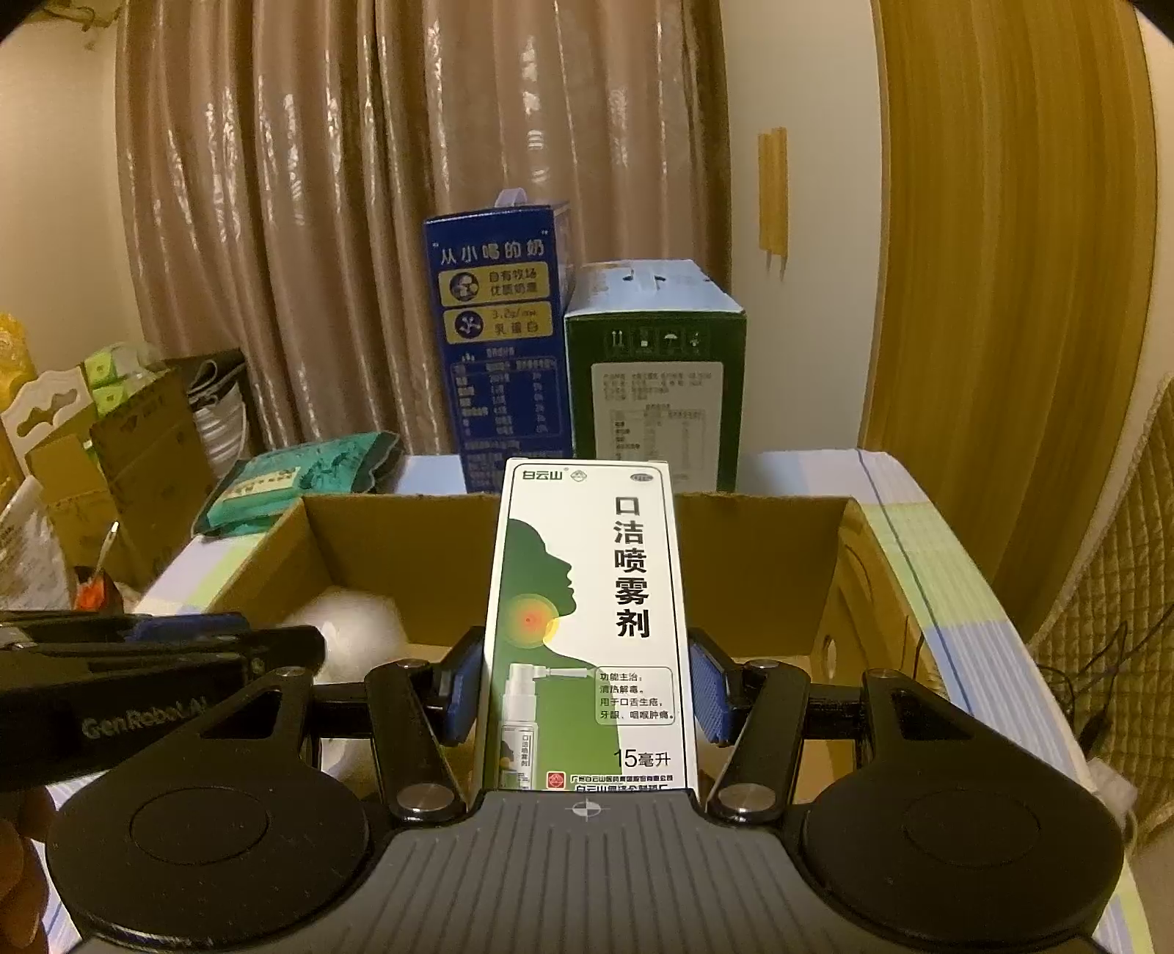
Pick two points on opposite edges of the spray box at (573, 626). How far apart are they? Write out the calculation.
Real size ~ 4.3 cm
Edges: (486, 626), (685, 626)
Size in pixels = 685 - 486 = 199 px
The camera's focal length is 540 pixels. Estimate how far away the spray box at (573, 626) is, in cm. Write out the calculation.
Depth = focal length * real size / size in pixels = 540 * 4.3 / 199 = 11.7 cm
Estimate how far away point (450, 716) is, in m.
0.090
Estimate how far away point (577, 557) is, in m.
0.126
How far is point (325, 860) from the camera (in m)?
0.043
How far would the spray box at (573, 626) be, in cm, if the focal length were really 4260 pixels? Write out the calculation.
Depth = focal length * real size / size in pixels = 4260 * 4.3 / 199 = 92.1 cm
